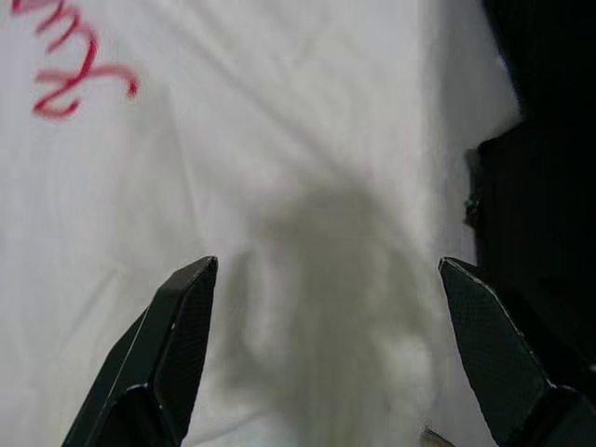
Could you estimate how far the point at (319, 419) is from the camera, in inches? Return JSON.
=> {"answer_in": 6.3}
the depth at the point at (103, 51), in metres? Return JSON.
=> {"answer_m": 0.205}
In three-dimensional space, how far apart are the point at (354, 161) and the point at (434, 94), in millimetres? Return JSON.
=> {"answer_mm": 71}
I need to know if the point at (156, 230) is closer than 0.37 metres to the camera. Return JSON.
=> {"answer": true}
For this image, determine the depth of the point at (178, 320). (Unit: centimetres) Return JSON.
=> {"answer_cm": 7.8}
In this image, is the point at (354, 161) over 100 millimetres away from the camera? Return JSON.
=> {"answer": true}
